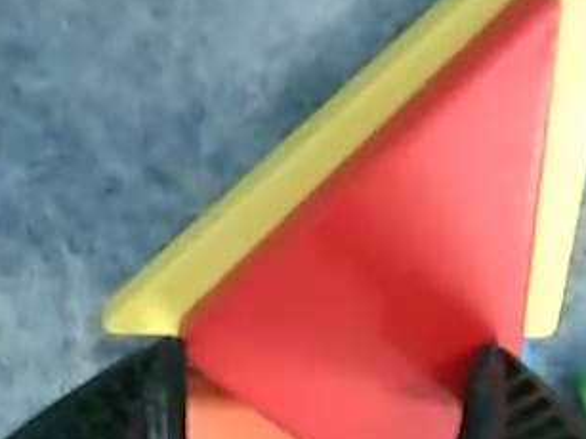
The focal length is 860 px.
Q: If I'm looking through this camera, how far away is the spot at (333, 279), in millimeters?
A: 119mm
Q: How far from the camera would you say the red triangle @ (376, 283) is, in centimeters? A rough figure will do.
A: 12cm
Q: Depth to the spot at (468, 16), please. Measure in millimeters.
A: 110mm
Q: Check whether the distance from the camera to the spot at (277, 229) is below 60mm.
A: No
